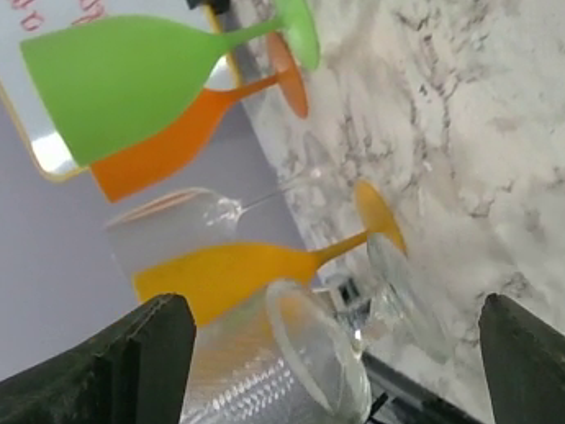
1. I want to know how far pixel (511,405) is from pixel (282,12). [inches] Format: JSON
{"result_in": 14.7}
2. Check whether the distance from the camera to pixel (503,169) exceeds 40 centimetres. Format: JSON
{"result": false}
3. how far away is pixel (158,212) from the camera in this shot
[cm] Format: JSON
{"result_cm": 51.9}
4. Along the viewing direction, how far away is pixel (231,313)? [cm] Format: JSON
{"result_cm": 25.6}
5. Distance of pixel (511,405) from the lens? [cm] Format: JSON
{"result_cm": 11.3}
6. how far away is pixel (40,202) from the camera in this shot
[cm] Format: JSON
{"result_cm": 81.9}
